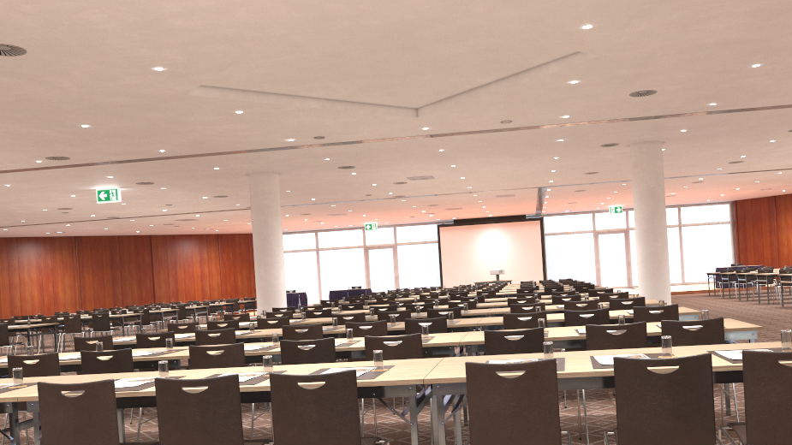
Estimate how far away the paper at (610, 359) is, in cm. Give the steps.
Opposite edges: (595, 361), (652, 358)
Actual size ≈ 31.3 cm
Size in pixels = √((652 - 595)² + (361 - 358)²) = 57 px
Focal length ≈ 760 px
Depth = focal length · actual size / size in pixels = 760 · 31.3 / 57 = 417.3 cm
